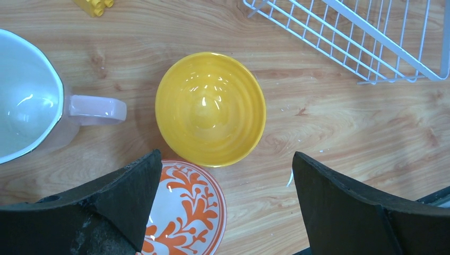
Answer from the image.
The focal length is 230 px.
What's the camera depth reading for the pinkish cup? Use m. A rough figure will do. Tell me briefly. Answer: 0.22 m from the camera.
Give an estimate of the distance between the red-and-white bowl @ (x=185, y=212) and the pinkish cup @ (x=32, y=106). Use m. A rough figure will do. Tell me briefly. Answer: 0.19 m
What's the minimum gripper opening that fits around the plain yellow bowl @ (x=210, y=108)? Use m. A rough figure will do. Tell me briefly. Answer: Looks like 0.12 m.
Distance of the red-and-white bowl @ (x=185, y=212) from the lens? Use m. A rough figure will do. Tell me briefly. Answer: Maybe 0.26 m.
